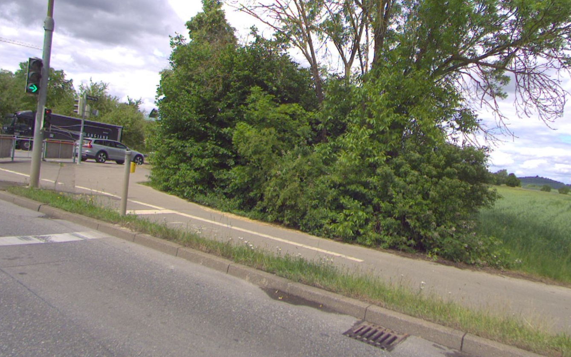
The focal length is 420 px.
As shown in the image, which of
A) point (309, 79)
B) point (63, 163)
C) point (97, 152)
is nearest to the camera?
point (309, 79)

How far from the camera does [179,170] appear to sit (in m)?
15.0

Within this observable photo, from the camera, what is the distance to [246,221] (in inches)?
459

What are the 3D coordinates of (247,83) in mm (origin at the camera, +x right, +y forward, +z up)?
(-1263, 14126, 3052)

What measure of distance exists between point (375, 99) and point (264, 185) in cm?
373

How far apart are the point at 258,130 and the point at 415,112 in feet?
14.8

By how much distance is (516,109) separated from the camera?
1137 centimetres

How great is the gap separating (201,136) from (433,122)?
8.74 meters

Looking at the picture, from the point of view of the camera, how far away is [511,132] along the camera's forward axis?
9.75 meters

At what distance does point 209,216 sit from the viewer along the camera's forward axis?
455 inches

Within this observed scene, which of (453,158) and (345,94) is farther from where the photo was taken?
(345,94)

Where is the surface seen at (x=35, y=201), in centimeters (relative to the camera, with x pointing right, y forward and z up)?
(-503, 895, -44)

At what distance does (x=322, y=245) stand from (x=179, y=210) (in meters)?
4.30

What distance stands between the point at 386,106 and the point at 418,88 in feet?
3.49

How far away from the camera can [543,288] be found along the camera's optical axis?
8393mm

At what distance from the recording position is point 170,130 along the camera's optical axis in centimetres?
1586

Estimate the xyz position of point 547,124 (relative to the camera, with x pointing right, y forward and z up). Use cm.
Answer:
(714, 1092, 141)

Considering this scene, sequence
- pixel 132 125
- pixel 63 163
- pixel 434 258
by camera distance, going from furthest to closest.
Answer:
1. pixel 132 125
2. pixel 63 163
3. pixel 434 258

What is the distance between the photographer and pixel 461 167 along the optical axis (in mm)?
10297

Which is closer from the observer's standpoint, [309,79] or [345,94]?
[345,94]

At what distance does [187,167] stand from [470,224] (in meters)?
9.10

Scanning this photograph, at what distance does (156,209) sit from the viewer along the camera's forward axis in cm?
1127

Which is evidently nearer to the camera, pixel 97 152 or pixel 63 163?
pixel 63 163
